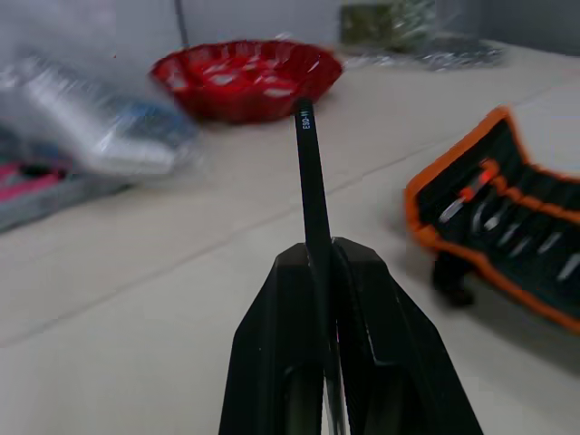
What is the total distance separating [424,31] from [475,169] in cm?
40.0

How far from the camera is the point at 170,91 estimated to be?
397 millimetres

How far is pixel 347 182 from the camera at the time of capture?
0.944 feet

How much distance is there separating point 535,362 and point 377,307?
0.498 feet

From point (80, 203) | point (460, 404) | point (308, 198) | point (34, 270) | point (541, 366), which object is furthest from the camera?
point (80, 203)

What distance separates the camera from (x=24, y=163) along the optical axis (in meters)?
0.30

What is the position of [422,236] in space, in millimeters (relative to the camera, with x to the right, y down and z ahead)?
(82, 13, 220)

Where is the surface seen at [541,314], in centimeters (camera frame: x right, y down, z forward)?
(12.9, 5.1, 18.1)

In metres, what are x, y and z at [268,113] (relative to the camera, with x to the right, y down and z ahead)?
(-0.024, -0.113, 0.396)

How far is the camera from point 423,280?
0.676ft

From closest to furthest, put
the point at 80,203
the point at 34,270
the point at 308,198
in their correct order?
the point at 308,198
the point at 34,270
the point at 80,203

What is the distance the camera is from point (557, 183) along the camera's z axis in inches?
10.36

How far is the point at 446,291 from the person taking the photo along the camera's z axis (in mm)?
200

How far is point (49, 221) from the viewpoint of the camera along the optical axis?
0.26 m

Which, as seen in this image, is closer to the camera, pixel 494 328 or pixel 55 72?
pixel 494 328

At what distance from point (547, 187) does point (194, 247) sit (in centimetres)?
26.1

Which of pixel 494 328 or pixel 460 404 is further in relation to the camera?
pixel 494 328

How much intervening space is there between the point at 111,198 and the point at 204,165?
80 mm

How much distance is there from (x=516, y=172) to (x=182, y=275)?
0.26 meters

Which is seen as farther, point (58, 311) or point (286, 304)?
point (58, 311)

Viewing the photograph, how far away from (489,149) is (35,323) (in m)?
0.32

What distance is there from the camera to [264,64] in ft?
1.60

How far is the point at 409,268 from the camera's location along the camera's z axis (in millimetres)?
213
